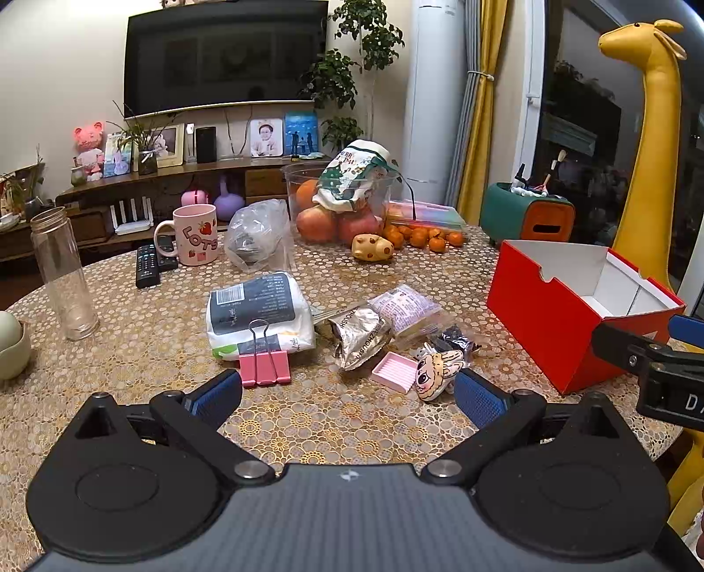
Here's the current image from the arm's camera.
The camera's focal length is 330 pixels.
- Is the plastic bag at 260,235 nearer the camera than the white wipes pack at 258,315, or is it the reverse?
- the white wipes pack
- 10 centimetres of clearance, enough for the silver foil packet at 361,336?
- yes
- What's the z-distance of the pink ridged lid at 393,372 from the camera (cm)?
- 34.5 centimetres
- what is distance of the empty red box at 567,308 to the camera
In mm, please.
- 307 millimetres
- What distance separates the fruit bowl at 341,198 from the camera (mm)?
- 586 millimetres
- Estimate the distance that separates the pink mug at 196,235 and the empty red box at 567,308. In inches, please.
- 21.9 inches
